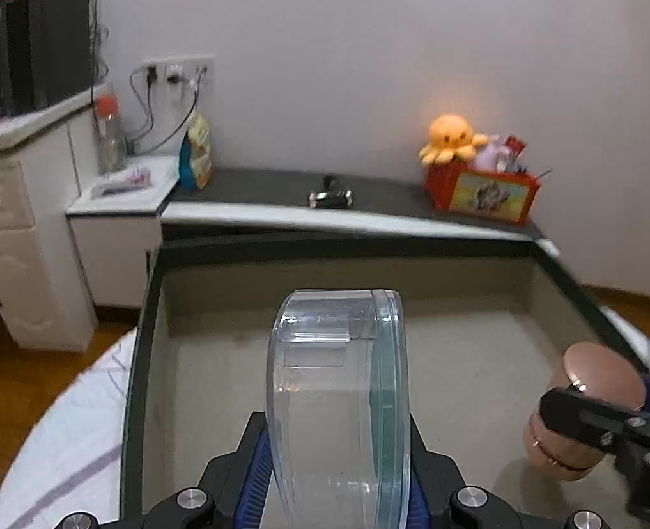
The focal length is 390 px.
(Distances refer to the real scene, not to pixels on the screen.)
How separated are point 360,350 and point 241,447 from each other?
4.0 cm

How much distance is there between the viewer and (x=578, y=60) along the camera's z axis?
3.406 ft

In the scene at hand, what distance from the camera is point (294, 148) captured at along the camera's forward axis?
126.8cm

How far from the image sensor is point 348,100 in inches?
46.49

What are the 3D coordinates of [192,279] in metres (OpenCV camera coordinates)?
(-0.083, 0.008, 0.237)

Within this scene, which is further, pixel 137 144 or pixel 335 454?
pixel 137 144

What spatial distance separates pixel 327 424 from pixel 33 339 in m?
1.364

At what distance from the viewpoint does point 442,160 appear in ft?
3.608

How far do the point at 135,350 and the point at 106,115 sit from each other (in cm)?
117.7

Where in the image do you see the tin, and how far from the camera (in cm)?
(602, 378), 13.5 cm

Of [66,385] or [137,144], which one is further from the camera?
[137,144]

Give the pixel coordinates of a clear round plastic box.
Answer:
(337, 419)

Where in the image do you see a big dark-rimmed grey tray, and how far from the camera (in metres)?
[477,362], 0.244 metres

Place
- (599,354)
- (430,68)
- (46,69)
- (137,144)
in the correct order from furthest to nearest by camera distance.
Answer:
1. (137,144)
2. (430,68)
3. (46,69)
4. (599,354)

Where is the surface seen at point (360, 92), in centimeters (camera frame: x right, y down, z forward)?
(11.1, -55.1, 116.9)

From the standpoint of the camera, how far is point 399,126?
1.229 metres

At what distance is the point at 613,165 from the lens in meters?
1.246

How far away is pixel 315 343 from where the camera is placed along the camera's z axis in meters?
0.091

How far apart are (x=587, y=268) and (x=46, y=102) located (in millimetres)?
2130

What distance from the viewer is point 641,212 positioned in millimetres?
1348
